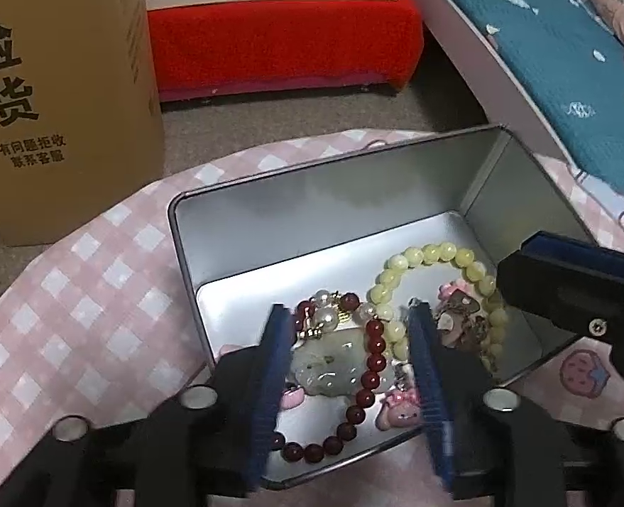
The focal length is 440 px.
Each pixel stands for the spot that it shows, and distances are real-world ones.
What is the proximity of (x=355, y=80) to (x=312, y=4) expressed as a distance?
310mm

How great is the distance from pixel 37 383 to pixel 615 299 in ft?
0.725

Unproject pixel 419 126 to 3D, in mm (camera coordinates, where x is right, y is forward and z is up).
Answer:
(336, 1304, 397)

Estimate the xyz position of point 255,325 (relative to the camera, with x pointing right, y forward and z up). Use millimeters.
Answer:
(-25, 190, -32)

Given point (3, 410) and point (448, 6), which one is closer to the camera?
point (3, 410)

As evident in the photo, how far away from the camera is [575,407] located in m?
0.178

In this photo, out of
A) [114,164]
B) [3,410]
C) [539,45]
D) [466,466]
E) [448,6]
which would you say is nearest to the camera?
[466,466]

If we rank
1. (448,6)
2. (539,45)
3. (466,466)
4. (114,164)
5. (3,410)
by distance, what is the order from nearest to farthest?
1. (466,466)
2. (3,410)
3. (114,164)
4. (539,45)
5. (448,6)

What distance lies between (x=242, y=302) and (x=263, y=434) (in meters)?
0.114

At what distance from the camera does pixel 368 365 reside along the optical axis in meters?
0.174

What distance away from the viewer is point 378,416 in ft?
0.562

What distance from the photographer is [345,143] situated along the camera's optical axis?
0.814 feet

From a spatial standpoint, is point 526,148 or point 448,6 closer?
point 526,148

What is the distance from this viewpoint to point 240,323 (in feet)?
0.622

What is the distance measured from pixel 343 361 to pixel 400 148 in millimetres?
88

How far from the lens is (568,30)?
973 mm

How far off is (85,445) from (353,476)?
0.121 m

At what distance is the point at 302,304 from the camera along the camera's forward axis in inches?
7.45

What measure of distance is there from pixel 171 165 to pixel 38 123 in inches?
18.86

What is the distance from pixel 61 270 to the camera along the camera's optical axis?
0.193 metres

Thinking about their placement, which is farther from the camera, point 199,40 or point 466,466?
point 199,40

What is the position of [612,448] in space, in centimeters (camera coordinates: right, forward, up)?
(5.3, 6.0, -3.7)

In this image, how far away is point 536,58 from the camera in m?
0.855
